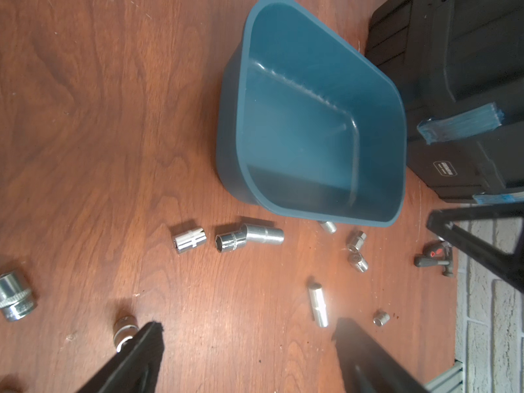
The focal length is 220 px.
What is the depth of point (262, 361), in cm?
24.0
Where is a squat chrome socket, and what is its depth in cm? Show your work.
Location: (8, 288)
Endpoints: (1, 275), (23, 317)
Apparent size = sqrt((23 - 1)^2 + (317 - 275)^2) = 47 px
Actual size: about 2.7 cm
Depth = focal length * actual size / apparent size = 220 * 2.7 / 47 = 12.6 cm
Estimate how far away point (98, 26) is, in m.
0.17
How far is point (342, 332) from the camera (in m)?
0.09
